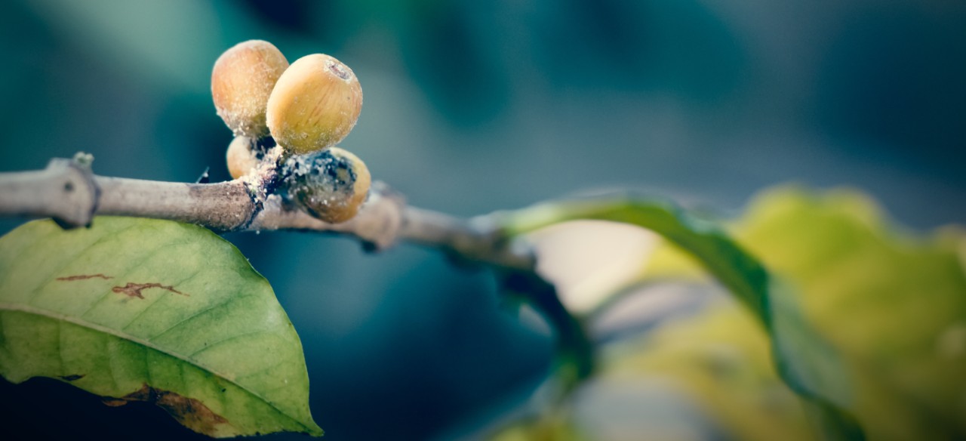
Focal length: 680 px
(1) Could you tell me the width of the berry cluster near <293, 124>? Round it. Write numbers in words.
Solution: two centimetres
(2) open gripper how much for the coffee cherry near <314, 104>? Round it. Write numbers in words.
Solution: one centimetre
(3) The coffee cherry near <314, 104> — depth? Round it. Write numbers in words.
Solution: nine centimetres
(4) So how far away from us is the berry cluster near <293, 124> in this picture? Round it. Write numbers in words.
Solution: nine centimetres
